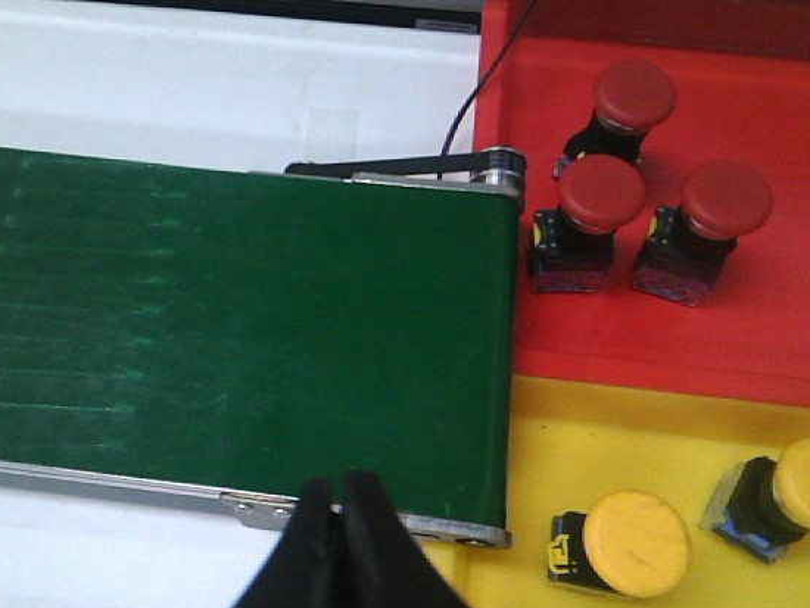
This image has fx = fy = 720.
[INFO] distance, fingertips to the cap seen at (x=635, y=533): 187 millimetres
[INFO] remaining stroke from fingertips to the red tray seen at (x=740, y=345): 250 millimetres
[INFO] left/right shift for the red tray: right 202 millimetres
